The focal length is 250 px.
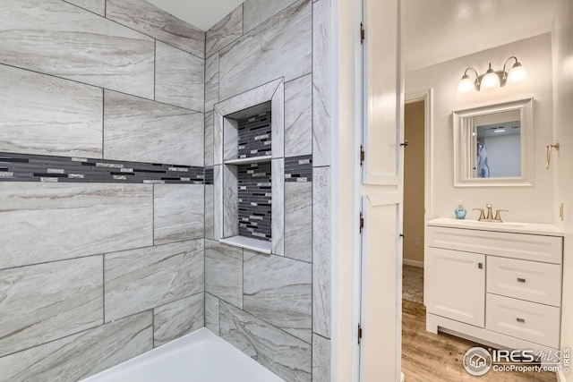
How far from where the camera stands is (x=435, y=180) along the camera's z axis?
2744mm

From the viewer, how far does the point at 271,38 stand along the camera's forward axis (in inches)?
53.9

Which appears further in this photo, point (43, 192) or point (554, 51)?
point (554, 51)

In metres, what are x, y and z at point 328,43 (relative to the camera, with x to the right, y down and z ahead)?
(0.18, -0.64, 1.10)

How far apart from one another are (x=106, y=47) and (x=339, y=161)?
140 cm

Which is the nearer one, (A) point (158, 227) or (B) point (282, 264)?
(B) point (282, 264)

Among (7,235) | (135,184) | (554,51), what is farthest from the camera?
(554,51)

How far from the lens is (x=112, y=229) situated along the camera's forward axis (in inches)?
55.3

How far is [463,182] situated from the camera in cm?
258

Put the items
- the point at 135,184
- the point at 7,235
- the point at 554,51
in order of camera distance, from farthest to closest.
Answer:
the point at 554,51
the point at 135,184
the point at 7,235

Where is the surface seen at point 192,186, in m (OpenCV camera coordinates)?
(-0.65, -0.03, 1.76)

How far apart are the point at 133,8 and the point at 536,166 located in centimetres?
331

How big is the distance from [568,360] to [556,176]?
1335 mm

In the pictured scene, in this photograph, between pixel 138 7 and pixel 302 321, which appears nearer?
pixel 302 321

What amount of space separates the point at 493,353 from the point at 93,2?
3.65 metres

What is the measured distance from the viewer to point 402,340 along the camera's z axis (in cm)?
227

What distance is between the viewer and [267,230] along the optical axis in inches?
64.9

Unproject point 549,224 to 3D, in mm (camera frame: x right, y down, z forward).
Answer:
(2268, 286, 2193)

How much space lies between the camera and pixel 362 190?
3.97 feet

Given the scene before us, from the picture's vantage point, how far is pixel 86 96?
1.32 meters

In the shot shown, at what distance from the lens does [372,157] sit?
125 cm

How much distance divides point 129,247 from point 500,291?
2.72m

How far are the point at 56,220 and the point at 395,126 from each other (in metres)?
1.88
